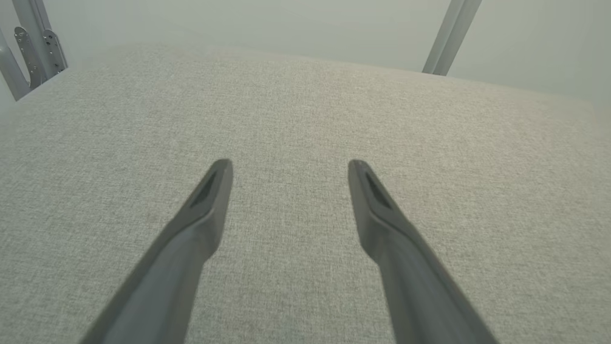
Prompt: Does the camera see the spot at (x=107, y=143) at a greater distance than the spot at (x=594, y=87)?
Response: no

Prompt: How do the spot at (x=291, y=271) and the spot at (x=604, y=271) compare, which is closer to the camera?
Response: the spot at (x=291, y=271)

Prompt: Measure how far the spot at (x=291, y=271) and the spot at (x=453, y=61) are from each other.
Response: 784 mm

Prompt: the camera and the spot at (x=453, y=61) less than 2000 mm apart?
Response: yes

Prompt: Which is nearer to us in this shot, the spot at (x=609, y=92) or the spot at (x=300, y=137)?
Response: the spot at (x=300, y=137)

